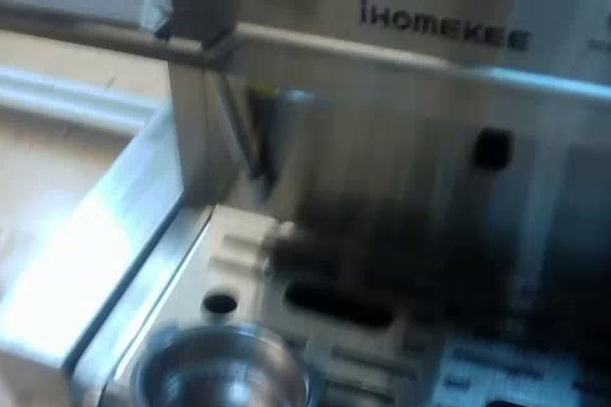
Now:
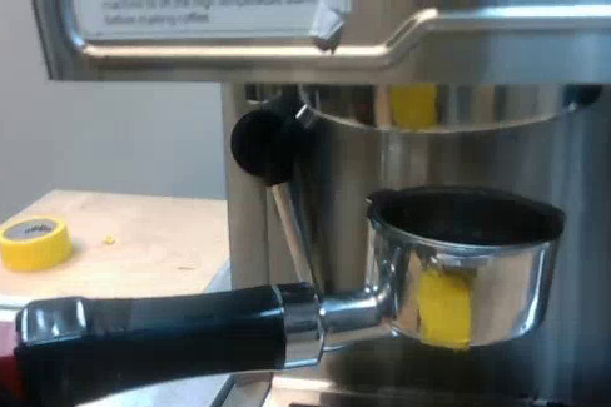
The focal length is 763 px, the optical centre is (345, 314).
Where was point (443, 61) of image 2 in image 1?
[256, 68]
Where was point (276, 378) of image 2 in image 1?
[219, 205]
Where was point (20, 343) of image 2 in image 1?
moved
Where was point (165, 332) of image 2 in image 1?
moved
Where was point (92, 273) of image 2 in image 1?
hidden
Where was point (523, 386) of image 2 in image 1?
[427, 250]
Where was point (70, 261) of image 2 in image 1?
hidden
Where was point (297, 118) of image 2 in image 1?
out of view
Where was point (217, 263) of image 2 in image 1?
hidden
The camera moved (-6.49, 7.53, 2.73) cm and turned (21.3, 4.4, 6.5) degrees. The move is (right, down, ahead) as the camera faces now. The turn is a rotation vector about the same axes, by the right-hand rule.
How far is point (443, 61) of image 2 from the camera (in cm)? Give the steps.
In image 1: (256, 68)
Lens distortion: small
Corrected for the turn = (256, 68) rotated by (-21.3, -4.4, -6.5) degrees = (190, 373)
Shift in y = 373 − 61 = 312 px
Pixels from centre = 373 − 314 = 59 px
Depth = (focal length × move down − pixels from centre × move ahead) ÷ shift = (763 × 7.53 − 59 × 2.73) ÷ 312 = (5745.39 − 161.07) ÷ 312 = 5584.32 ÷ 312 = 17.9 cm
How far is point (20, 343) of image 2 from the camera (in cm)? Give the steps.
In image 1: it moved, so can't triangulate
Depth by eye ≈ 20.8 cm
